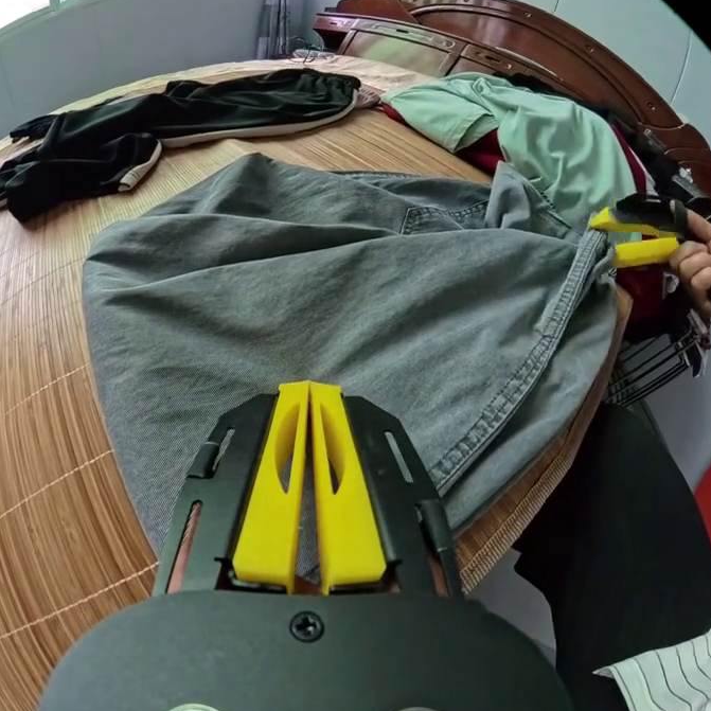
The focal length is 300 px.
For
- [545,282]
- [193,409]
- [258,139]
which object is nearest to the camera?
[193,409]

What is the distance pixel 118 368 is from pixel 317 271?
0.500ft

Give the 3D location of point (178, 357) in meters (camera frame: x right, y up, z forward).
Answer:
(-0.106, 0.001, 0.161)

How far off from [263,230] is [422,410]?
18.4 cm

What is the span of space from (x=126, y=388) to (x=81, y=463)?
0.056 meters

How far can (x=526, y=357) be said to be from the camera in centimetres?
21.7

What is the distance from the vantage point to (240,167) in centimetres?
26.8

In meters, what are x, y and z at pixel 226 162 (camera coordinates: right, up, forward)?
(-0.168, 0.278, 0.352)

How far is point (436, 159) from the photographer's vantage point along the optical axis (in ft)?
1.700

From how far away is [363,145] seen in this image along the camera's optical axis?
47.8 centimetres

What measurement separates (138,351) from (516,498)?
0.278 metres

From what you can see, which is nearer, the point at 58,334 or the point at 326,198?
the point at 58,334

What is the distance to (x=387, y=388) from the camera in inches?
7.30

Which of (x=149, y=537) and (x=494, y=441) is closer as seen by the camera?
(x=149, y=537)

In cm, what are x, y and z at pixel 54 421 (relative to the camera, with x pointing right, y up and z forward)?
(-19.3, -3.7, 12.6)

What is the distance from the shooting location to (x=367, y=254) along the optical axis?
0.768ft

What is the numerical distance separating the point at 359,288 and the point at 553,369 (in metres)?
0.171

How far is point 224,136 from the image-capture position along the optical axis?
1.273 ft

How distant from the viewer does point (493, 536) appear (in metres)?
0.170

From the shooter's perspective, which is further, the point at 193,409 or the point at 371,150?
the point at 371,150

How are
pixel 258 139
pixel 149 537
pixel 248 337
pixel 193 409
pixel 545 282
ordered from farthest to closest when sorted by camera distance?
pixel 258 139 > pixel 545 282 > pixel 248 337 > pixel 193 409 > pixel 149 537

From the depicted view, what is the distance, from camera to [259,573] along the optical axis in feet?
0.171

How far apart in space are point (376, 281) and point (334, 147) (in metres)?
0.371
